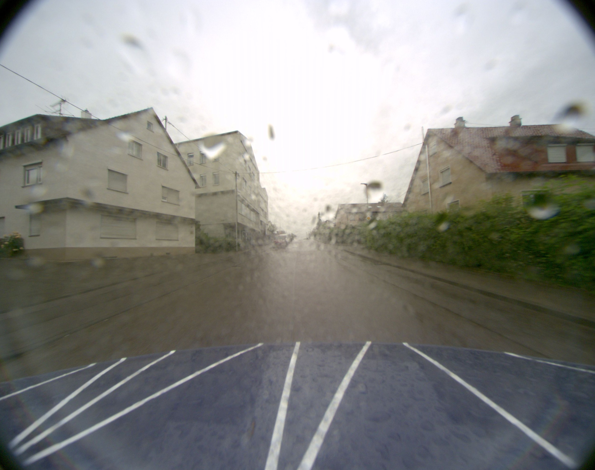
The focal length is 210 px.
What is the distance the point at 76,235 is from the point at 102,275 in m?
5.47

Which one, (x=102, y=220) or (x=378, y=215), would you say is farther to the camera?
(x=378, y=215)

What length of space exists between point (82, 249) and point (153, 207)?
5.46 meters

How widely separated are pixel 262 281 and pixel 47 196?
47.0 feet

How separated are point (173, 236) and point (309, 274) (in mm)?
14666

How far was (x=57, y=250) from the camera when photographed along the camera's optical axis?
458 inches

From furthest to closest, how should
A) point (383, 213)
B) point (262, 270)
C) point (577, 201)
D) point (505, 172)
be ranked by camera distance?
point (383, 213)
point (505, 172)
point (262, 270)
point (577, 201)

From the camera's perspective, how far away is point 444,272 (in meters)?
8.53

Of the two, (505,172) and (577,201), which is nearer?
(577,201)

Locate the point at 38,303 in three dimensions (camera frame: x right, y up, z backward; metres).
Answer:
(-6.67, -1.71, -5.37)

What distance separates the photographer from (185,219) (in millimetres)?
19322

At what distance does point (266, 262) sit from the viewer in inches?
533

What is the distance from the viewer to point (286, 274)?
30.4 feet

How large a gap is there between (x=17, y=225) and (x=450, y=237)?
23.6 m

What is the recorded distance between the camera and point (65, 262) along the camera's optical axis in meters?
11.4

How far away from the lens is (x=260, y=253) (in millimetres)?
20653

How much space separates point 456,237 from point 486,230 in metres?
1.16

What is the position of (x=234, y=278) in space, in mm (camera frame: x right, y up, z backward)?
(-2689, -1725, -8772)

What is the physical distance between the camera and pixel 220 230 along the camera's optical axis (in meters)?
26.7

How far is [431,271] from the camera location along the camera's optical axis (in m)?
9.86

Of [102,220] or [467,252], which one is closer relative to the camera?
[467,252]

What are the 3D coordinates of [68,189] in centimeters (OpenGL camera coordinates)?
(-1287, 269, -1168)

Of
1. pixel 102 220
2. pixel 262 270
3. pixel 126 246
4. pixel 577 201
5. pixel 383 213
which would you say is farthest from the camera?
pixel 383 213
